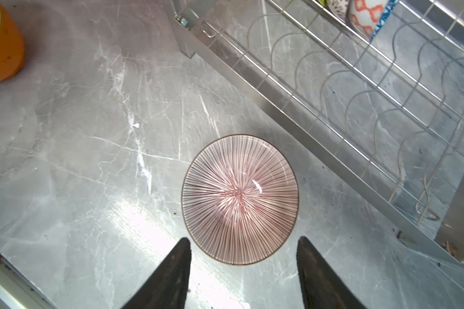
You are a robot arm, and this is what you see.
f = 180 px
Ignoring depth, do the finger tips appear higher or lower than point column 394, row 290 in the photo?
higher
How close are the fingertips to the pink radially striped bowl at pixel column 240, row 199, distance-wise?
13.0 cm
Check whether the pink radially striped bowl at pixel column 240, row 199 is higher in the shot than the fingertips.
yes
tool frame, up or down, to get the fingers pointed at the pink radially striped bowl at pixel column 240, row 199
down
